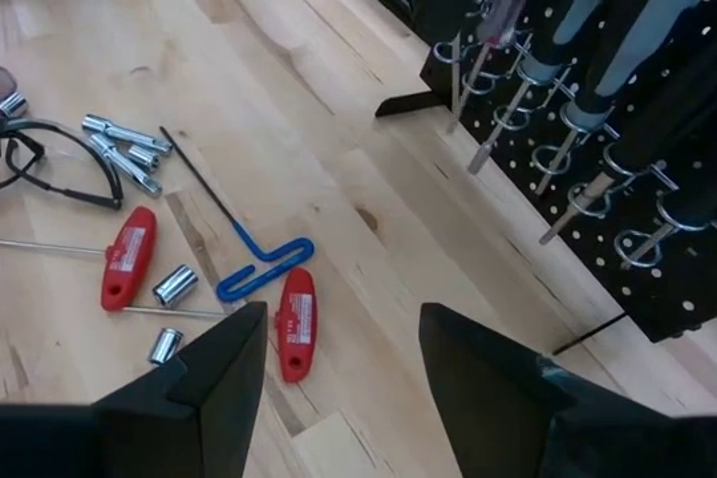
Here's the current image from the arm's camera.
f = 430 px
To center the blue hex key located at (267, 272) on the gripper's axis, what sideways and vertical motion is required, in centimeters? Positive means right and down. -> -3.7, 7.0
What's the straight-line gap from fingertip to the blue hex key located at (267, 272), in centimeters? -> 19.3
